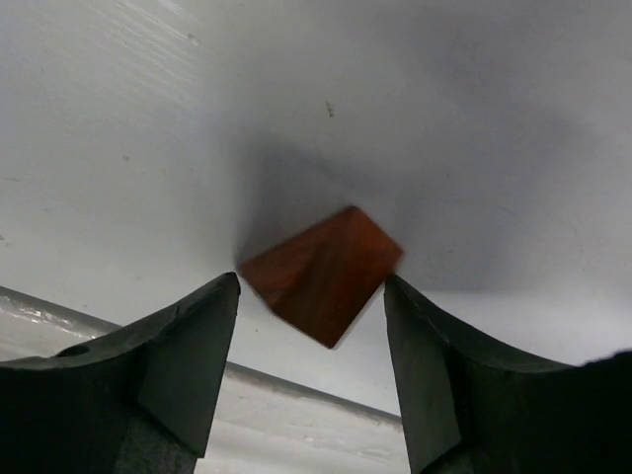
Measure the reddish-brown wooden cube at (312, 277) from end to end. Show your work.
Real size ≈ 4.3 cm
Edges: (277, 315), (369, 217)
Size in the image = sqrt((369 - 277)^2 + (315 - 217)^2) = 134 px
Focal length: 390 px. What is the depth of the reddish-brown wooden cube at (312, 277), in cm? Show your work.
Distance from the camera = focal length * real size / size in the image = 390 * 4.3 / 134 = 12.5 cm
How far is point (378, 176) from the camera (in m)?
0.111
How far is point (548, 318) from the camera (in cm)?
15.5
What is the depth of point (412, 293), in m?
0.119
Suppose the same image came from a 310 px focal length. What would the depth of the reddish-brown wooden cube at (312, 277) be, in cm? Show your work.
Distance from the camera = focal length * real size / size in the image = 310 * 4.3 / 134 = 9.9 cm
